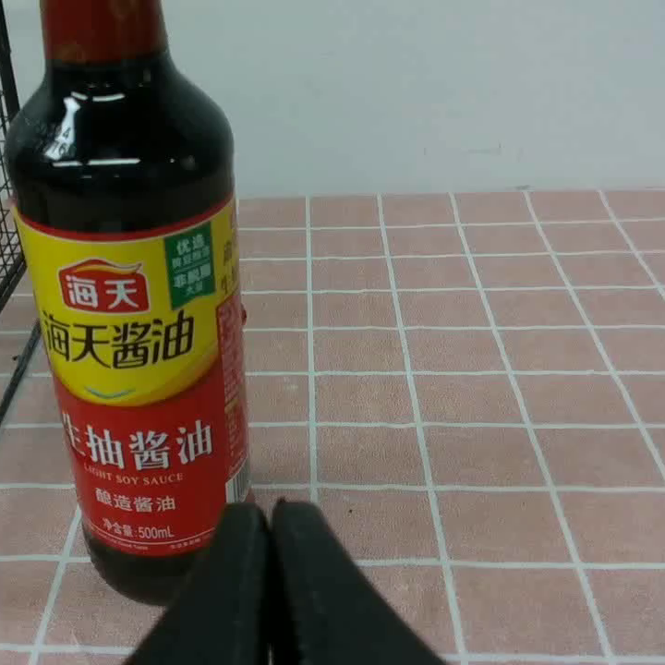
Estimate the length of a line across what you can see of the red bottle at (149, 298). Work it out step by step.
True size ≈ 5.2 cm
Endpoints: (38, 305), (238, 293)
Size in the image = sqrt((238 - 38)^2 + (305 - 293)^2) = 200 px
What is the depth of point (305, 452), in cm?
35.4
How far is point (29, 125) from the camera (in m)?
0.19
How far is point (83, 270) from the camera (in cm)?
19.6
